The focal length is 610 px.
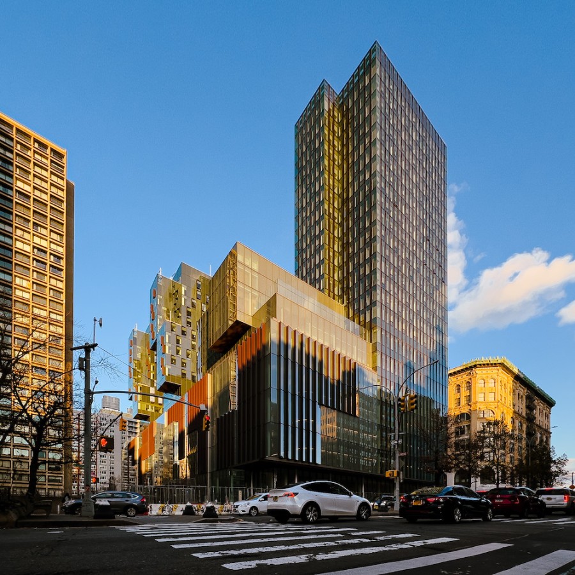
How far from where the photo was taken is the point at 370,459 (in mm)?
73938

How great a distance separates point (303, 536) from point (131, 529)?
5.70 m

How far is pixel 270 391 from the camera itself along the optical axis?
183 ft

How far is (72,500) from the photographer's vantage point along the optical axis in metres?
43.9

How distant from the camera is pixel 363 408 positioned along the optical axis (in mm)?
73062

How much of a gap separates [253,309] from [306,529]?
49.9 m

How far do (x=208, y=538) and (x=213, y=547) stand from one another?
1.97 meters

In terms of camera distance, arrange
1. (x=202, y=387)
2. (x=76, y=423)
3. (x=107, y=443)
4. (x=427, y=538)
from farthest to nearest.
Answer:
(x=202, y=387), (x=76, y=423), (x=107, y=443), (x=427, y=538)

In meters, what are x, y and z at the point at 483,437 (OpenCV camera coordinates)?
(22.94, 17.55, 71.06)

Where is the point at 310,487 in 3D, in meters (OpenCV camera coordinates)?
(0.75, 6.62, 20.06)

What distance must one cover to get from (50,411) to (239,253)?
30.8m

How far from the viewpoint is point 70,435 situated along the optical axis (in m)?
49.3

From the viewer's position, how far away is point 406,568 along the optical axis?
8.75 meters

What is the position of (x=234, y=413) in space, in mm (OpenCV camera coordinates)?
(-5565, 13323, 64062)

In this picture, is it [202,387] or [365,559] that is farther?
[202,387]

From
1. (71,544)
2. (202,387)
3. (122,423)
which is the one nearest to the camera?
(71,544)

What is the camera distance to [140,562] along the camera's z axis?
879 cm

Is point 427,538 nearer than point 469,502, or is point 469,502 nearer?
point 427,538

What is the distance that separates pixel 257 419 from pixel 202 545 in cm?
4737

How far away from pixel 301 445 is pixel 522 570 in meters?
51.4

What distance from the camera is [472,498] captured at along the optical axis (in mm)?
22578

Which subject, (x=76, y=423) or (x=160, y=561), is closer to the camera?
(x=160, y=561)

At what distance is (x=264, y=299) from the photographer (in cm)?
6662
